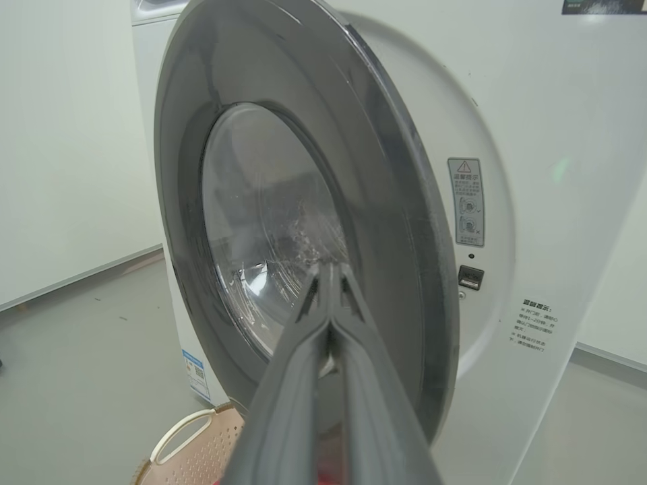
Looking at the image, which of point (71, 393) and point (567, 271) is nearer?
point (567, 271)

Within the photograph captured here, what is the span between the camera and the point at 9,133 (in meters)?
0.688

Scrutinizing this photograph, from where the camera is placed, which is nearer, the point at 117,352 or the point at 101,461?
the point at 101,461

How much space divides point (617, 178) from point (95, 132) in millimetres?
1061

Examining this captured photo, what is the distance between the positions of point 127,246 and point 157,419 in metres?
0.613

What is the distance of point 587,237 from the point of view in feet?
0.716

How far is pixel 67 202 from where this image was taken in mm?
845

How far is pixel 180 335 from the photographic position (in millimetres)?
596

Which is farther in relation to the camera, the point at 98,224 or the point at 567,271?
the point at 98,224

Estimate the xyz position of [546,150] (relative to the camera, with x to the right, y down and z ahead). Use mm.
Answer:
(146, -60, 216)

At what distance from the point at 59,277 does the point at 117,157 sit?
37.1 centimetres

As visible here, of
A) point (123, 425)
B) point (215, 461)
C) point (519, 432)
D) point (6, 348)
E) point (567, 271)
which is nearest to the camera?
point (567, 271)

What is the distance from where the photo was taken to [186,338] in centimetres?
59.2

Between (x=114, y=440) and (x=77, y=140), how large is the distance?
718 mm

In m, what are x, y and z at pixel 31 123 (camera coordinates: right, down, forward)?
(-0.685, -0.279, 0.737)

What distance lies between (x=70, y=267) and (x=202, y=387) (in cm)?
58.4

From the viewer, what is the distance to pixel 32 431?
568mm

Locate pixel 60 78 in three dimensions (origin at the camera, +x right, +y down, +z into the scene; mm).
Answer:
(-645, -404, 775)

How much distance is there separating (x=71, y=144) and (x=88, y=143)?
0.045 meters

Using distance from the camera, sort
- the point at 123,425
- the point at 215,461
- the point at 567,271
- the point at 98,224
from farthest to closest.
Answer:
the point at 98,224 > the point at 123,425 > the point at 215,461 > the point at 567,271

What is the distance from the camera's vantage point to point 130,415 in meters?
0.622

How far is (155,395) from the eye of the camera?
0.672 m

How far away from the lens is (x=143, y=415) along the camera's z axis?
0.624 metres
